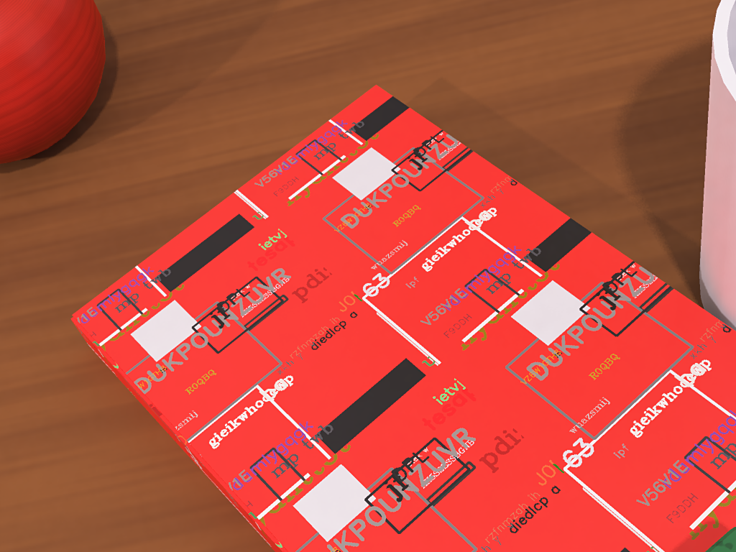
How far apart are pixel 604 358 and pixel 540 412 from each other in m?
0.02

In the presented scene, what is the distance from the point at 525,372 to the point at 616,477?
0.04 meters

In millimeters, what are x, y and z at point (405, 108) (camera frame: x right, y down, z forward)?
(12, -53, 374)

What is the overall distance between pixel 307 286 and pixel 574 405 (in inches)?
3.36

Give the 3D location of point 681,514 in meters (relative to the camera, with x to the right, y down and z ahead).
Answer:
(0.074, 0.056, 0.277)

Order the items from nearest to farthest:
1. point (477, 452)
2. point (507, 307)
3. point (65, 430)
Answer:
point (477, 452) → point (507, 307) → point (65, 430)

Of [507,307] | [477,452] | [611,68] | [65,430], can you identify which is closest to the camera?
[477,452]

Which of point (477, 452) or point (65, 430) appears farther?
point (65, 430)

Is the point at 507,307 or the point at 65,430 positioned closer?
the point at 507,307

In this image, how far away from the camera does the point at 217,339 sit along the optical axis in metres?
0.33

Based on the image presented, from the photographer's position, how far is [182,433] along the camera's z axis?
31.7cm

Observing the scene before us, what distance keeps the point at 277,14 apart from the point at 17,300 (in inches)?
5.70

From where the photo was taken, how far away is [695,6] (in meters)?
0.40

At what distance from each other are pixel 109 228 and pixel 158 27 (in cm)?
9.8

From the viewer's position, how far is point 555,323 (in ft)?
1.03

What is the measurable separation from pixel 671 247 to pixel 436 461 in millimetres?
101

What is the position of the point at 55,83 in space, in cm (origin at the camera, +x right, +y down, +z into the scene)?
(-10.0, -6.2, 37.9)

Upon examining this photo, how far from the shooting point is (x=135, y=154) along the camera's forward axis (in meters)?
0.41

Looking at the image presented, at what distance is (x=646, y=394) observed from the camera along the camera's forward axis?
0.30 metres

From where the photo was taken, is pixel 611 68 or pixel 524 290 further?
pixel 611 68

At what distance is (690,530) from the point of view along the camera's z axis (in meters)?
0.28

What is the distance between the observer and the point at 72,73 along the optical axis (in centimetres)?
38.3

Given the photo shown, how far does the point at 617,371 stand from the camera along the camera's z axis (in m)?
0.30
